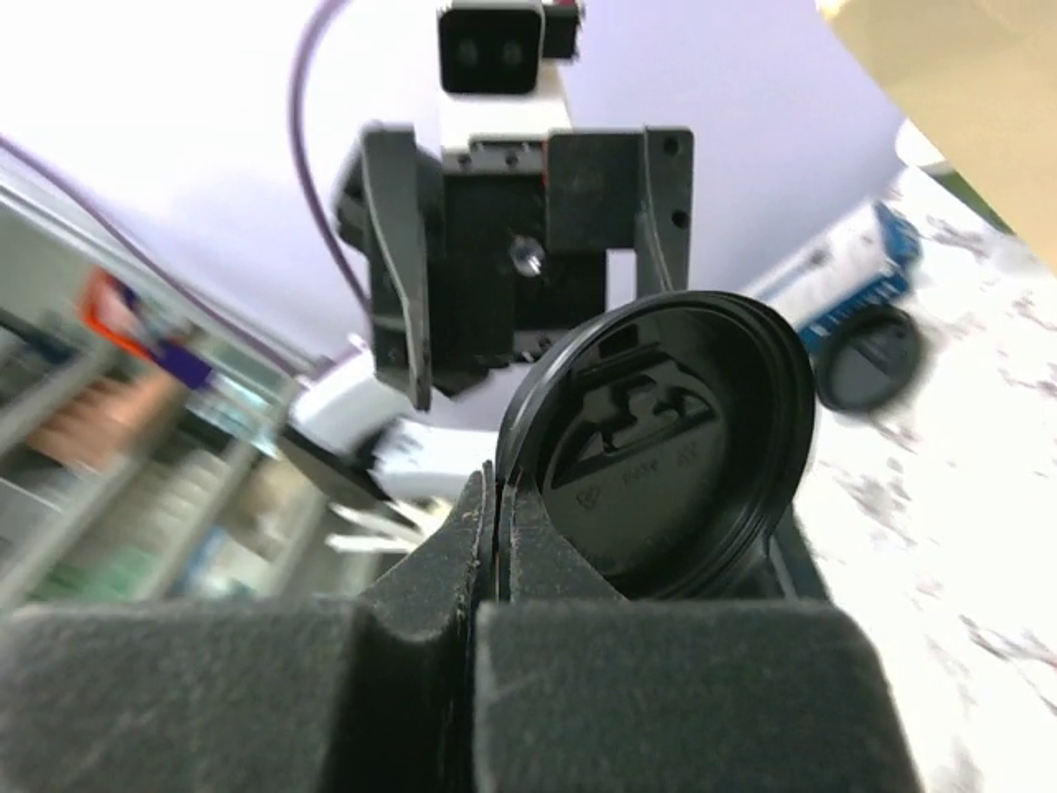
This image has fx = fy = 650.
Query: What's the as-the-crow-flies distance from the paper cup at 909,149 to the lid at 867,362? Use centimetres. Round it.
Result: approximately 16 centimetres
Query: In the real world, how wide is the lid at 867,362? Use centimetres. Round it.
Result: approximately 9 centimetres
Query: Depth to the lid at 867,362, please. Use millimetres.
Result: approximately 514 millimetres
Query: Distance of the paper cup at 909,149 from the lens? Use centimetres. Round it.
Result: approximately 45 centimetres
